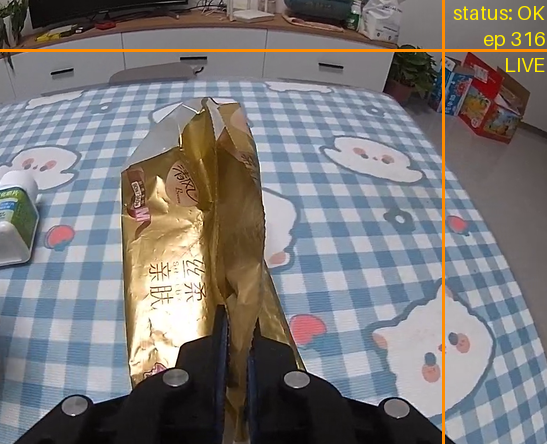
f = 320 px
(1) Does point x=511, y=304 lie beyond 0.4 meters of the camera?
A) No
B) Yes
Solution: A
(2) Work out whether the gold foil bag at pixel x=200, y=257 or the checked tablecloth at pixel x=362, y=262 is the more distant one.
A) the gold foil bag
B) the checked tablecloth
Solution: B
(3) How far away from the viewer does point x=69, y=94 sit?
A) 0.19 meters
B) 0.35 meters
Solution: B
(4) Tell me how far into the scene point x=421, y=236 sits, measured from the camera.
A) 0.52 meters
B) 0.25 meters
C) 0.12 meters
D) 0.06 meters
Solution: B
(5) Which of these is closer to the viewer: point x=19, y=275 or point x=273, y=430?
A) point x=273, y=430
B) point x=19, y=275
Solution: A
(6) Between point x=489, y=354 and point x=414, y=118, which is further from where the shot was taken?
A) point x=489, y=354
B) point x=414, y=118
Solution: B
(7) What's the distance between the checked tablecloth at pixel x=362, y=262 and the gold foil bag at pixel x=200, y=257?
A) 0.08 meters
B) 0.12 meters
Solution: B
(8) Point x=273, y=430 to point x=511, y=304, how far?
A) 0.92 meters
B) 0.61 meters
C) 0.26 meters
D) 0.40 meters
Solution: C
